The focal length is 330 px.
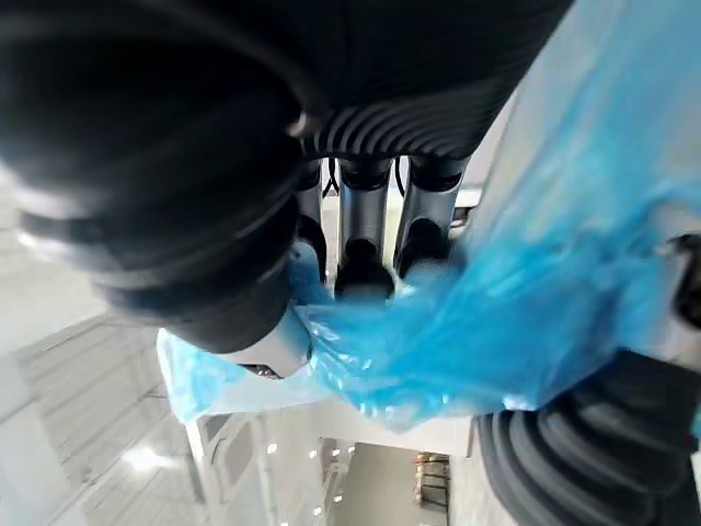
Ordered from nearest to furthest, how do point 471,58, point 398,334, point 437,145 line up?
point 471,58 → point 437,145 → point 398,334

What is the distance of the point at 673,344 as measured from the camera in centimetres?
13.2

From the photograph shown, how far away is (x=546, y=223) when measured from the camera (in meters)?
0.104

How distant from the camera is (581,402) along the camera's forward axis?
5.46 inches

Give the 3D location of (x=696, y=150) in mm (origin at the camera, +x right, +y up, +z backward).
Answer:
(103, 36, -93)

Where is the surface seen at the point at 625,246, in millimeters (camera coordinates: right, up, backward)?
(92, 9, -106)

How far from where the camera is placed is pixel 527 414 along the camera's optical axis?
14.9 cm

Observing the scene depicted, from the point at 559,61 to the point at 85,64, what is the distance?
0.112m

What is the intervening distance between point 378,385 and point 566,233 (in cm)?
8.1

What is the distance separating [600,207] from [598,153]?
0.016 metres

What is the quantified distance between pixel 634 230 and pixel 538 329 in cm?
5.0

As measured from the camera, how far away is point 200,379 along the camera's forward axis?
0.125 m

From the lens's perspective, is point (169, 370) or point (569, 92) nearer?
point (569, 92)

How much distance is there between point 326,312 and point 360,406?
39 millimetres

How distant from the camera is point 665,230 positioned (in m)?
0.101

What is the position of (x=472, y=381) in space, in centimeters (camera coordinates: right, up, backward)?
(5.0, -4.0, -12.6)

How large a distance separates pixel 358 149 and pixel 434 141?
0.020 m

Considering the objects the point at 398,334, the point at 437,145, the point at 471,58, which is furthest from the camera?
the point at 398,334

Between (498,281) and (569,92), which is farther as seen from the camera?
(498,281)

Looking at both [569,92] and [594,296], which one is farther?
[594,296]

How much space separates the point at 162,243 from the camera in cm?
4.6

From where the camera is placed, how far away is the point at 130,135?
0.038m

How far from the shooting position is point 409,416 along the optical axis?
124 mm
